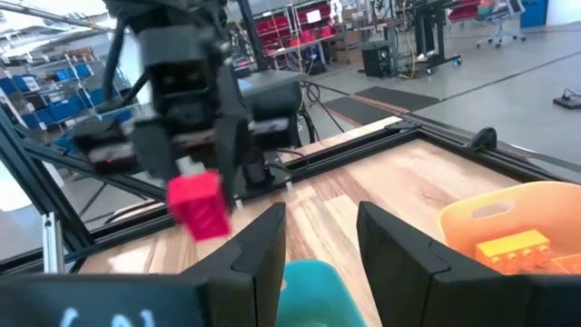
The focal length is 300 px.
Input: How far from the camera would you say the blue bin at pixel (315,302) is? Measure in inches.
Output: approx. 11.7 inches
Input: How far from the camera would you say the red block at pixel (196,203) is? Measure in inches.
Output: approx. 7.8 inches
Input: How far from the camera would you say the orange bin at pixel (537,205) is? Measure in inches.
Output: approx. 12.0 inches
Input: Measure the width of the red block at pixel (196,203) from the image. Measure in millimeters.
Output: approx. 35 millimeters
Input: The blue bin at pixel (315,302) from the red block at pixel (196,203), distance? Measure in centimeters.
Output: approx. 17.4 centimeters
